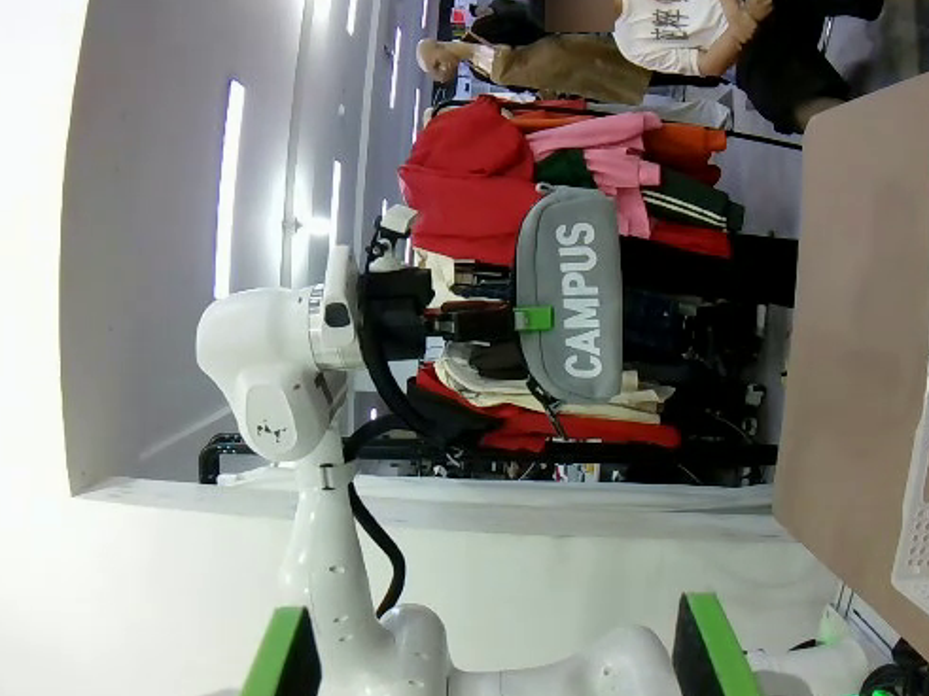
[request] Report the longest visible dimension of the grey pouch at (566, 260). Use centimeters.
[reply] Estimated 20.4 centimeters.
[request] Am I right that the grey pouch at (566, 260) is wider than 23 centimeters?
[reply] no
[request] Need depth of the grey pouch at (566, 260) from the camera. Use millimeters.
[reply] About 632 millimeters.
